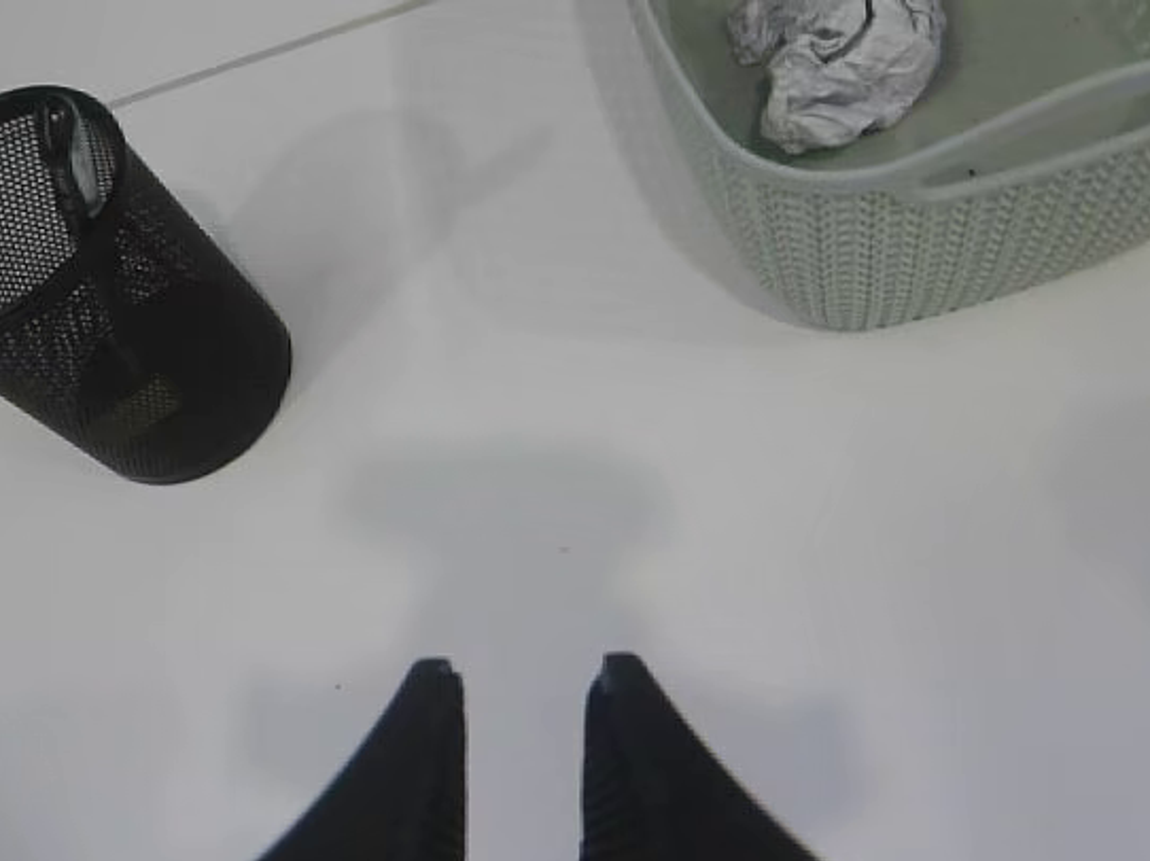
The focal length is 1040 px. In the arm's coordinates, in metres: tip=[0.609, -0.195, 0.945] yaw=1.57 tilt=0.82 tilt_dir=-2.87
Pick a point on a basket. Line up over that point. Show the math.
Basket: pixel (1047, 153)
Going straight down, the gripper lands at: (685, 779)
Error right in the picture ≈ 0.098 m
Error up in the picture ≈ 0.127 m
Picture right, in the arm's axes = (cos(yaw), sin(yaw)) = (cos(1.57), sin(1.57)) = (0.001, 1.000)
Picture up, in the arm's axes = (-sin(yaw), cos(yaw)) = (-1.000, 0.001)
Move = error right · picture right + error up · picture up = 0.098 · (0.001, 1.000) + 0.127 · (-1.000, 0.001) = (-0.127, 0.098) m
New position = tip + move = (0.609, -0.195) + (-0.127, 0.098) = (0.482, -0.097) m
Length of the move = √((-0.127)² + 0.098²) = 0.160 m
Lined up to begin with (within 0.02 m)? 0.160 ≥ 0.02, so no
